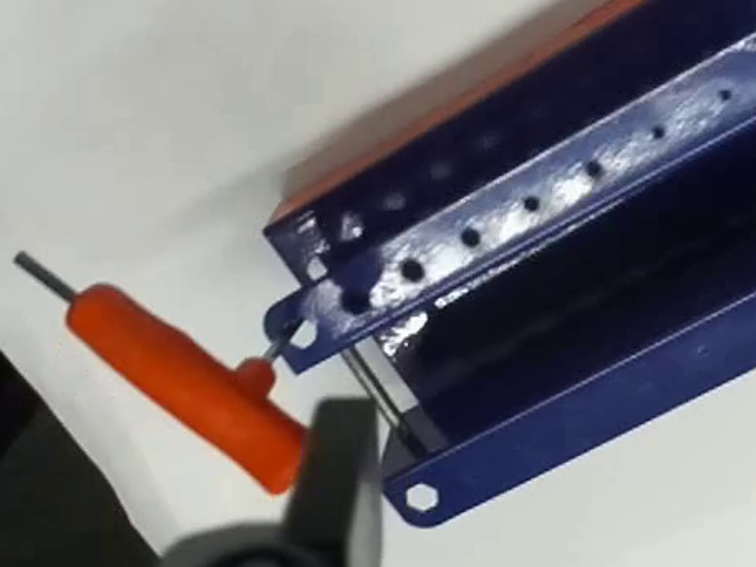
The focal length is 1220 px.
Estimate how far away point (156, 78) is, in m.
0.44
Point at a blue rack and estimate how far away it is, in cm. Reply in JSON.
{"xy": [634, 224], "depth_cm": 42.2}
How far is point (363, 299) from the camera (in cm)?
40.4
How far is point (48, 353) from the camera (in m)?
0.48
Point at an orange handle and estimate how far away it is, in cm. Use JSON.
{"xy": [214, 395], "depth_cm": 30.8}
